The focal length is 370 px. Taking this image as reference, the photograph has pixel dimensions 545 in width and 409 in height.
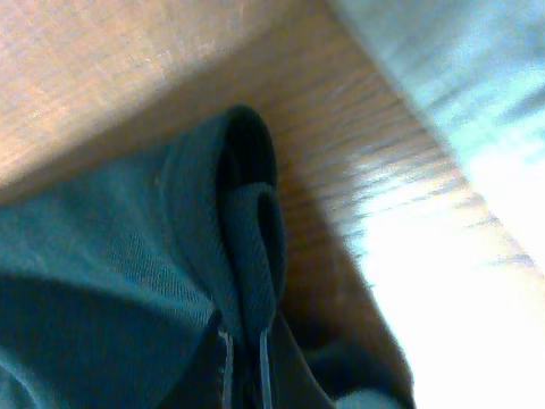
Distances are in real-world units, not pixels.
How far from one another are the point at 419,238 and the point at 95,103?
12.6cm

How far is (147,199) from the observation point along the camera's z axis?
133mm

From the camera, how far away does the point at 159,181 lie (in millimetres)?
128

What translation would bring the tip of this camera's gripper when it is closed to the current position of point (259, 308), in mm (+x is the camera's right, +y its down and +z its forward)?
(3, -9, -3)

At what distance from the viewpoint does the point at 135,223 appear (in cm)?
13.7

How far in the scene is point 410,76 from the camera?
0.352 ft

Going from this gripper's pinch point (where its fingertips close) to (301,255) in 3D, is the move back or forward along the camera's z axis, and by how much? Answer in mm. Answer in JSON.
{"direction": "forward", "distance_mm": 47}

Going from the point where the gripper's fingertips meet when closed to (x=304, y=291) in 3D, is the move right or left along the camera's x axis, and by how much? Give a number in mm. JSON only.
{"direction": "right", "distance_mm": 19}

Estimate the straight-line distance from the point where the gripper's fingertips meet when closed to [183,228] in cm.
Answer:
4.5

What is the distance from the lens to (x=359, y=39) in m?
0.109

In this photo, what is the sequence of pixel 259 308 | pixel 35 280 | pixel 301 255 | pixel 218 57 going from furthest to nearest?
pixel 35 280, pixel 301 255, pixel 218 57, pixel 259 308

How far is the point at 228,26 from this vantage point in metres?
0.114

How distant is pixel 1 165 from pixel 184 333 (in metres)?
0.109

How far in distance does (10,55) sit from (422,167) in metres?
0.153

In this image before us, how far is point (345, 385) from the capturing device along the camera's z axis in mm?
157

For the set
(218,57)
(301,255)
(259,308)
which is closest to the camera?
(259,308)

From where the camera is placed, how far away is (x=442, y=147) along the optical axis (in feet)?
0.383

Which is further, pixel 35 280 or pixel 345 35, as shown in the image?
pixel 35 280

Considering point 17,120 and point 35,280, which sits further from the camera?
point 35,280

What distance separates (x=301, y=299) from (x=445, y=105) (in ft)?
0.288

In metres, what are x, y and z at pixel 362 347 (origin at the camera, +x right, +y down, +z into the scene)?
(0.037, 0.058, 0.154)

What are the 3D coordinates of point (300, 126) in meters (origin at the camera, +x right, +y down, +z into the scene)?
(0.009, -0.026, 0.122)

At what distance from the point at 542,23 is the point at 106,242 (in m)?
0.157

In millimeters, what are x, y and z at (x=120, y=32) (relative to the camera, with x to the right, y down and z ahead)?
(-51, -58, 120)

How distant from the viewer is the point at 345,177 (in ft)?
0.415

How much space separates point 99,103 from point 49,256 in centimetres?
7.6
